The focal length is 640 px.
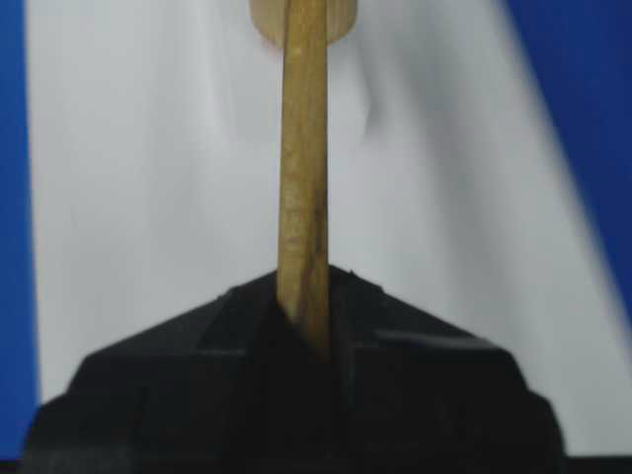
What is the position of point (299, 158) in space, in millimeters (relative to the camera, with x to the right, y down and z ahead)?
(-3, -19, 137)

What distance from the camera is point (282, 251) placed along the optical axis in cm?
13.2

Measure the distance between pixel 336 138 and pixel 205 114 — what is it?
0.217 ft

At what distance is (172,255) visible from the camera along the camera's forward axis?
0.895 ft

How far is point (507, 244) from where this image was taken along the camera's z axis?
0.947 ft

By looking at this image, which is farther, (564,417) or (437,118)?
(437,118)

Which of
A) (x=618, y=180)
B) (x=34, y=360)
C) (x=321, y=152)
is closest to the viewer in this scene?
(x=321, y=152)

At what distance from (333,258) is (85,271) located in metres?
0.105

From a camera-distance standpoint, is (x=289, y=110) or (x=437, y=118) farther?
(x=437, y=118)

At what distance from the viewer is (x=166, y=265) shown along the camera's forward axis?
27.1 cm

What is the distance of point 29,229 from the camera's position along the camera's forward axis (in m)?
0.276

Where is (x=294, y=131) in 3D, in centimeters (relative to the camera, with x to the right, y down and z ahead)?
(-0.4, -2.5, 14.0)

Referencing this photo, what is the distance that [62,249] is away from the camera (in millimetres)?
272

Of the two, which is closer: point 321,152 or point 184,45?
point 321,152

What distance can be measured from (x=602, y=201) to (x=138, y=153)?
219 millimetres

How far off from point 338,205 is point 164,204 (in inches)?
3.03

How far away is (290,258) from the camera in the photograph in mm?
131

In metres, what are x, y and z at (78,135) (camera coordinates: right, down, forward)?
(-0.107, -0.051, 0.295)

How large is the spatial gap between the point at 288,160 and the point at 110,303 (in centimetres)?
15.3

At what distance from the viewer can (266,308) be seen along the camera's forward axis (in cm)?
11.0

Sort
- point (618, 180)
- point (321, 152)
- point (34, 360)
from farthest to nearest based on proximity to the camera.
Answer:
point (618, 180) → point (34, 360) → point (321, 152)

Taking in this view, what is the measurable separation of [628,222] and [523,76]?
0.301ft

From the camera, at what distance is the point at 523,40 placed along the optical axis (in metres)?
0.344
